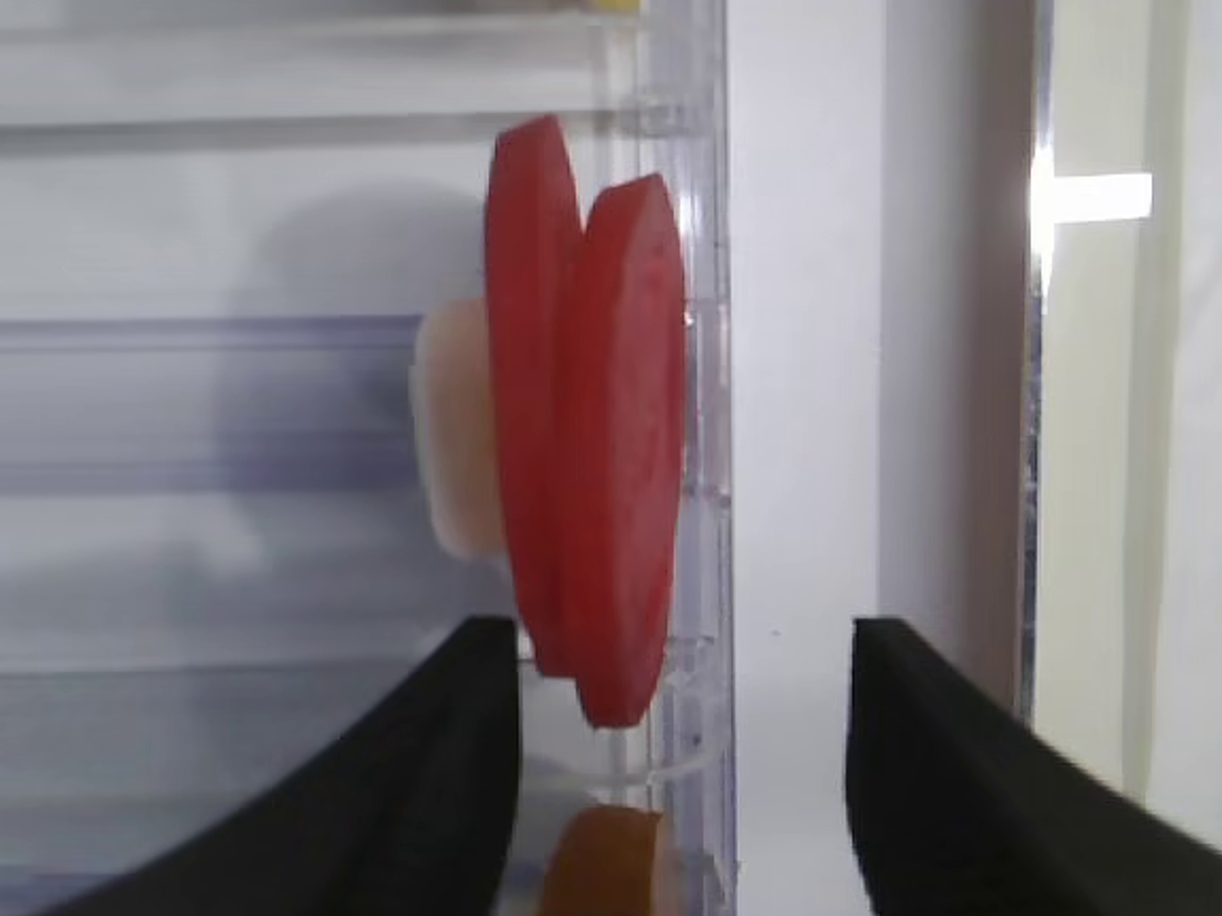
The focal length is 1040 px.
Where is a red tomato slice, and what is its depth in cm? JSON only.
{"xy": [621, 362], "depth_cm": 13.1}
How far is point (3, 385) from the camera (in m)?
0.21
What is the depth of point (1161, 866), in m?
0.07
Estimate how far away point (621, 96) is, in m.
0.20
